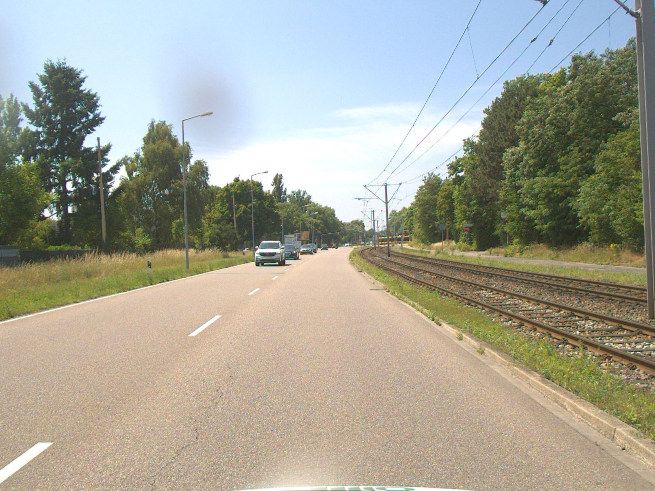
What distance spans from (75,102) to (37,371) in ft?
178

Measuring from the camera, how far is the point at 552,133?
46637 mm

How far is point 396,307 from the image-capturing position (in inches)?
610

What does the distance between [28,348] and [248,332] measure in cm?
340

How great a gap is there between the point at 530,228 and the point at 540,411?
166 feet

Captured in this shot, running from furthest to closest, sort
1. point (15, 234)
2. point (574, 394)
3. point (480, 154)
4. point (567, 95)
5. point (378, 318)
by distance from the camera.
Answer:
1. point (480, 154)
2. point (567, 95)
3. point (15, 234)
4. point (378, 318)
5. point (574, 394)

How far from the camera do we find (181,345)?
390 inches

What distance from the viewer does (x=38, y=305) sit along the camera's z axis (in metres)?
16.0

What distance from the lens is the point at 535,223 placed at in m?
54.3

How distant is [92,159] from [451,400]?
192 feet

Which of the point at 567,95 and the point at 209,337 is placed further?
the point at 567,95

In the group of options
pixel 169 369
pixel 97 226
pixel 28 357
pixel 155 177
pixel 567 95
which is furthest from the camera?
pixel 155 177

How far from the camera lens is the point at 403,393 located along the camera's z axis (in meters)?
6.85

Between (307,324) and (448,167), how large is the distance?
208ft

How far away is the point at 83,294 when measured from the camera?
1940 cm

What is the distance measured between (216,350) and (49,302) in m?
9.33

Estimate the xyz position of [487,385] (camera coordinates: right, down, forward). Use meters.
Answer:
(1.72, 1.43, 7.11)

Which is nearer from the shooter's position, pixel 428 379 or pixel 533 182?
pixel 428 379

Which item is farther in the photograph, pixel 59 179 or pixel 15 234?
pixel 59 179

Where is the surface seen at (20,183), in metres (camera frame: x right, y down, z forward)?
(-17.79, -3.44, 38.27)

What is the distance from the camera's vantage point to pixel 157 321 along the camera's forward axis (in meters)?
13.0

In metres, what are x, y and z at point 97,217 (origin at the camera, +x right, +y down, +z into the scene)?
(-19.89, -2.31, 57.09)

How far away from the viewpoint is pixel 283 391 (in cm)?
669
